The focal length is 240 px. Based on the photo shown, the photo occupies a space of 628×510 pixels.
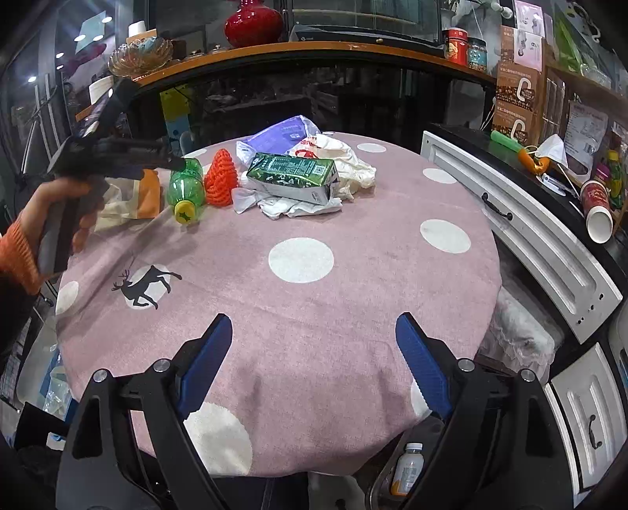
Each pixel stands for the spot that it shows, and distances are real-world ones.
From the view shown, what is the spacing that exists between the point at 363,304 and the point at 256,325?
9.5 cm

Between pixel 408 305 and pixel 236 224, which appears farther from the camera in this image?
pixel 236 224

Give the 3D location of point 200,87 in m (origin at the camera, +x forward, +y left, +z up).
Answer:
(1.212, 0.779, 1.130)

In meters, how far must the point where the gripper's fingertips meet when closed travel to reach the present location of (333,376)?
0.06

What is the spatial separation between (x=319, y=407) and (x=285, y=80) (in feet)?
7.02

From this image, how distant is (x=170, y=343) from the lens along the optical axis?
0.18m

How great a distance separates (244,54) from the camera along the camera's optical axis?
1.525ft

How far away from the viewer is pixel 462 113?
3.042 feet

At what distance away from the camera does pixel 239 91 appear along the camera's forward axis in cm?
153.5

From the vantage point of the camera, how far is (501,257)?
59.7 centimetres

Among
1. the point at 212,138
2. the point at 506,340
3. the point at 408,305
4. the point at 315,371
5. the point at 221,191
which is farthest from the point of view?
the point at 212,138

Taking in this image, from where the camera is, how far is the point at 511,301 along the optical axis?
458 mm

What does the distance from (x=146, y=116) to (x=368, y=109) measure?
1220 mm

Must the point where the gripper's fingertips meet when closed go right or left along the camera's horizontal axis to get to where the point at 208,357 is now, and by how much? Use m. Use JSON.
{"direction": "left", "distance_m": 0.043}

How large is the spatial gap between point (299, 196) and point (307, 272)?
0.356 feet

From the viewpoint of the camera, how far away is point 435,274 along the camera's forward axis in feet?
0.76

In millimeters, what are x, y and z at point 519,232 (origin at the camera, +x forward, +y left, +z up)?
(417, -481, 50)

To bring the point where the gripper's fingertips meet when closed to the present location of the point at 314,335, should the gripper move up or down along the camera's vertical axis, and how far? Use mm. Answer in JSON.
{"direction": "down", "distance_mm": 30}

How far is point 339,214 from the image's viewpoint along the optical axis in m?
0.32

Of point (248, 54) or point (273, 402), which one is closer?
point (273, 402)

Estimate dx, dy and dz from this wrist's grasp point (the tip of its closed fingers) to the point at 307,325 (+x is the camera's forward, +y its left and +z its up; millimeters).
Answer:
(66, 8, -23)

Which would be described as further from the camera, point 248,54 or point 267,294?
point 248,54

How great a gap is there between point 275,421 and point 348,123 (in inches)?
58.55

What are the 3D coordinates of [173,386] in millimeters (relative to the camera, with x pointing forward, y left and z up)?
(62, 47, -44)

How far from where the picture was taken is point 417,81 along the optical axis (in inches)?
39.76

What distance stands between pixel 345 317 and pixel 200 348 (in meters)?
0.14

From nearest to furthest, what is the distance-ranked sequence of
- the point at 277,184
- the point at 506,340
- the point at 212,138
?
the point at 277,184
the point at 506,340
the point at 212,138
